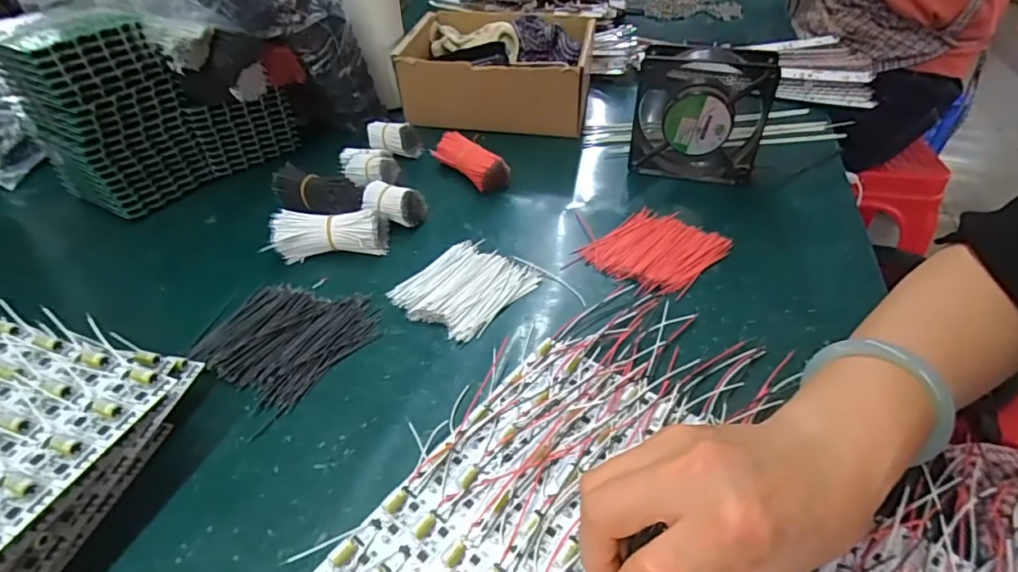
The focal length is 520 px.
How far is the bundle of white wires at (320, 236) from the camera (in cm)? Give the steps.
Edges: (269, 237), (388, 235)
Physical size ~ 10.4 cm
Size in the image = sqrt((388 - 269)**2 + (237 - 235)**2) = 119 px
Distance from the camera = focal length * physical size / size in the image = 520 * 10.4 / 119 = 45.4 cm
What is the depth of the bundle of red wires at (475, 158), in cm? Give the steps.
Edges: (441, 137), (507, 186)
Physical size ~ 8.6 cm
Size in the image = sqrt((507 - 441)**2 + (186 - 137)**2) = 82 px
Distance from the camera = focal length * physical size / size in the image = 520 * 8.6 / 82 = 54.5 cm
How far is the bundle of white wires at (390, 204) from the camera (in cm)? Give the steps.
Edges: (362, 196), (426, 212)
Physical size ~ 6.2 cm
Size in the image = sqrt((426 - 362)**2 + (212 - 196)**2) = 66 px
Distance from the camera = focal length * physical size / size in the image = 520 * 6.2 / 66 = 48.8 cm
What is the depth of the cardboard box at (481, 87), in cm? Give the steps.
Edges: (391, 62), (590, 75)
Physical size ~ 24.9 cm
Size in the image = sqrt((590 - 391)**2 + (75 - 62)**2) = 199 px
Distance from the camera = focal length * physical size / size in the image = 520 * 24.9 / 199 = 65.1 cm
